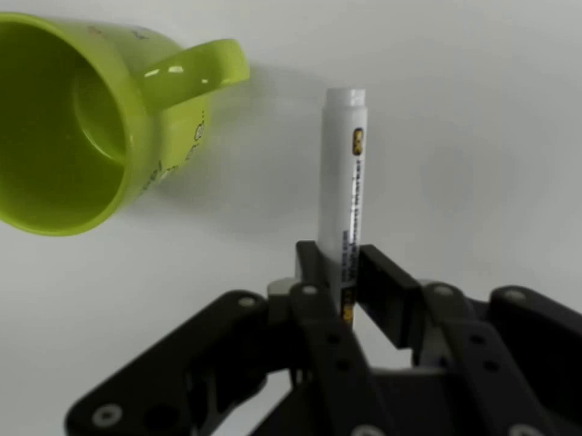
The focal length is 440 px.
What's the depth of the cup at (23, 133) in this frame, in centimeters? About 20.6 cm
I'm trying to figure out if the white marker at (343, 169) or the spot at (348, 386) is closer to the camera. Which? The spot at (348, 386)
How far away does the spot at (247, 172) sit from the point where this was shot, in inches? About 10.1 in
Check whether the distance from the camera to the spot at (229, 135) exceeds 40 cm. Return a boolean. False
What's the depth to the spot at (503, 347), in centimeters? About 10.0 cm
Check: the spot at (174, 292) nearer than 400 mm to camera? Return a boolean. True
